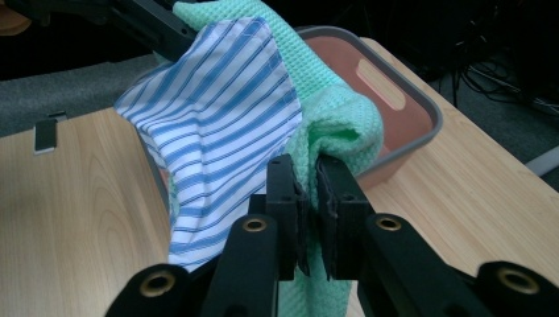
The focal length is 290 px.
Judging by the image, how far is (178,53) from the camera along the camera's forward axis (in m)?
0.139

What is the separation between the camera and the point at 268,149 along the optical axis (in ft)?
0.399

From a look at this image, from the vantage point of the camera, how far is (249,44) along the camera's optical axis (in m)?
0.122

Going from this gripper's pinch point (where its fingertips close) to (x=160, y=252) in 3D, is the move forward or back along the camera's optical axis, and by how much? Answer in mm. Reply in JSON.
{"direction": "forward", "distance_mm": 157}

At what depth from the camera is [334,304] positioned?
3.61 inches

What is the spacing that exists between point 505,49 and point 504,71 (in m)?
0.224

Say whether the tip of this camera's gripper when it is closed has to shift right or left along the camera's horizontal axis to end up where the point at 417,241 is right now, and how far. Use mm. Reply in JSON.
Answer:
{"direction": "right", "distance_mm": 21}

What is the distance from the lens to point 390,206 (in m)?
0.316

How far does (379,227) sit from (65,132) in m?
0.395

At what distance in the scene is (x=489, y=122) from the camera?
1.396 meters

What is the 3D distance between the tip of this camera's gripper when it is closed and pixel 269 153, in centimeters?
1.8

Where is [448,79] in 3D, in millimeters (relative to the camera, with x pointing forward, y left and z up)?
(1573, -945, 439)

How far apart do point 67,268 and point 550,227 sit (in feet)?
1.631

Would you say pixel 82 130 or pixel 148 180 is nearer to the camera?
pixel 148 180

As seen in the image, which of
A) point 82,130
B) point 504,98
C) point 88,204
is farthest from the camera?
point 504,98

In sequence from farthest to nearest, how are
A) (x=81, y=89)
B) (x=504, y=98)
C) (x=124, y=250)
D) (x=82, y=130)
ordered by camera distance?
(x=504, y=98), (x=81, y=89), (x=82, y=130), (x=124, y=250)

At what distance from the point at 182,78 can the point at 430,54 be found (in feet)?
5.393

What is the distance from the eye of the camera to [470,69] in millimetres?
1614

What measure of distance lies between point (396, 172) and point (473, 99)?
1497 mm

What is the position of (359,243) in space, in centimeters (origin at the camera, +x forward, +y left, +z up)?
(7.4, -2.1, -2.2)

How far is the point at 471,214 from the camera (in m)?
0.319

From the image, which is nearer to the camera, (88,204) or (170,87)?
(170,87)

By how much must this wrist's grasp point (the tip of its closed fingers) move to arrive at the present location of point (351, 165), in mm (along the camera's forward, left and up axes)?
(-9, -17, 6)

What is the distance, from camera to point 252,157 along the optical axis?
0.122m

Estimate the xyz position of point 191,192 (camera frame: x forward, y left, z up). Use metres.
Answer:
(0.114, 0.034, -0.013)

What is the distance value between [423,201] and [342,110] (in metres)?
0.274

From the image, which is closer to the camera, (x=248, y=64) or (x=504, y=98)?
(x=248, y=64)
